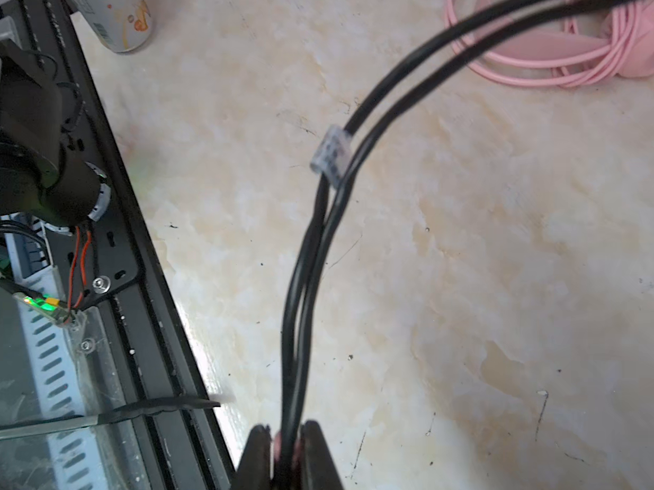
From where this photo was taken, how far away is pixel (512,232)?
13.0in
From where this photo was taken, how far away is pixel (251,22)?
15.7in
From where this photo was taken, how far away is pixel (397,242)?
12.9in
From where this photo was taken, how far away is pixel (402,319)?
12.1in
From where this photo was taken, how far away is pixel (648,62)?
13.4in
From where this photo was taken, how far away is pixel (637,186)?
13.6in
